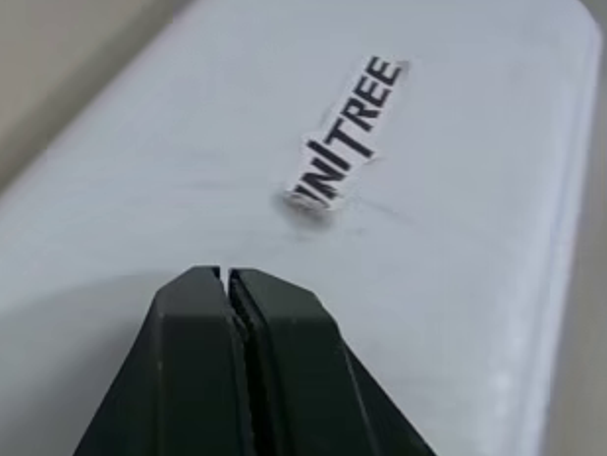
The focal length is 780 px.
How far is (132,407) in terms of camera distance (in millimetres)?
66

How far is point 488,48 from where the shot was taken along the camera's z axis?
16.9 cm

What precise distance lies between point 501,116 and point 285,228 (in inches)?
2.20

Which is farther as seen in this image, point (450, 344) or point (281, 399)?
point (450, 344)

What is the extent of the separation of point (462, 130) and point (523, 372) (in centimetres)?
4.8

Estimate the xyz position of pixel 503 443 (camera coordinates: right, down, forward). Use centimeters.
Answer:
(2.6, 2.9, 10.8)

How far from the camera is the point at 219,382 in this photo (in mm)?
68

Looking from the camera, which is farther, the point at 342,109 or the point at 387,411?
the point at 342,109

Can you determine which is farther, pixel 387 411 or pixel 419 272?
pixel 419 272

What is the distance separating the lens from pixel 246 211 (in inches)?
4.71

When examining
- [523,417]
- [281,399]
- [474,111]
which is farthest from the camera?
[474,111]

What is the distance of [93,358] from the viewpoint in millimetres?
95

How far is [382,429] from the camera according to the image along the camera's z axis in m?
0.068

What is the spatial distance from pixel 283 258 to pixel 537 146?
61 mm

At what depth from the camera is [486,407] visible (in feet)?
0.361

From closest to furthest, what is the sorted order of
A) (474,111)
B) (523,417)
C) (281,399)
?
(281,399) < (523,417) < (474,111)

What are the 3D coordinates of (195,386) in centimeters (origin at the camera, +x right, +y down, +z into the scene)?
(-0.9, 1.4, 6.7)

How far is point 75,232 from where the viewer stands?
108 mm

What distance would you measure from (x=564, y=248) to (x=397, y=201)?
0.037m

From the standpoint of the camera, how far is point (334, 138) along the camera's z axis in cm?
13.5

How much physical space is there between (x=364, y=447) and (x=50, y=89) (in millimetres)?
114

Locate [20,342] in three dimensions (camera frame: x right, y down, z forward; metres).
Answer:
(-0.035, 0.014, 0.093)
